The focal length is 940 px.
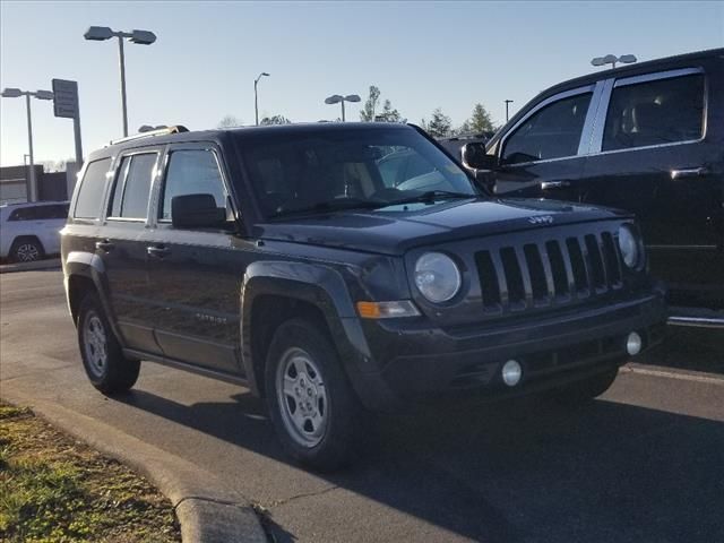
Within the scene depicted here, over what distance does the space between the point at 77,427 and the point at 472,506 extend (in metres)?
2.83

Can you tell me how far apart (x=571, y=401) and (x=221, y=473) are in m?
2.31

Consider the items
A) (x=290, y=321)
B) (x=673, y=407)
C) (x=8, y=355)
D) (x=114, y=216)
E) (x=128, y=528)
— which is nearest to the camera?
(x=128, y=528)

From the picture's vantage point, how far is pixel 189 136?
627 cm

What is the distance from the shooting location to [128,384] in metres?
7.53

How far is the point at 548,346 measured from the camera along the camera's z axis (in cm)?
459

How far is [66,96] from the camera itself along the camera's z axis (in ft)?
106

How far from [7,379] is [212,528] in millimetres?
5161

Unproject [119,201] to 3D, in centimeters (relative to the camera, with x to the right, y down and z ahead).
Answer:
(-183, -52, 710)

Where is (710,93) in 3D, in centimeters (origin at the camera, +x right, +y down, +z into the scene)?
(247, -126, 666)

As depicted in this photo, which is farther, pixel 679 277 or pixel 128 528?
pixel 679 277

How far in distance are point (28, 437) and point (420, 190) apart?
2.89 meters

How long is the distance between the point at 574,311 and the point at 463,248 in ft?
2.28

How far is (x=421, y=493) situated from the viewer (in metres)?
4.75

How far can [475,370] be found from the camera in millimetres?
4457

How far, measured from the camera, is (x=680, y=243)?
6738 millimetres

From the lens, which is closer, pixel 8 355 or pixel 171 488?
pixel 171 488

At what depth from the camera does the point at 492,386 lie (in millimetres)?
4516

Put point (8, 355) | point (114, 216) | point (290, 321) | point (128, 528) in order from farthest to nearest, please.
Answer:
point (8, 355) > point (114, 216) > point (290, 321) > point (128, 528)

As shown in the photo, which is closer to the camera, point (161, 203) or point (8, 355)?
point (161, 203)

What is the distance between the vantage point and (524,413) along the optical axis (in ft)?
20.0

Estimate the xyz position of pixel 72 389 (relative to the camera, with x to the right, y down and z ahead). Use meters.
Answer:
(-2.44, 1.00, 7.93)

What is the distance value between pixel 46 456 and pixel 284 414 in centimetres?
138
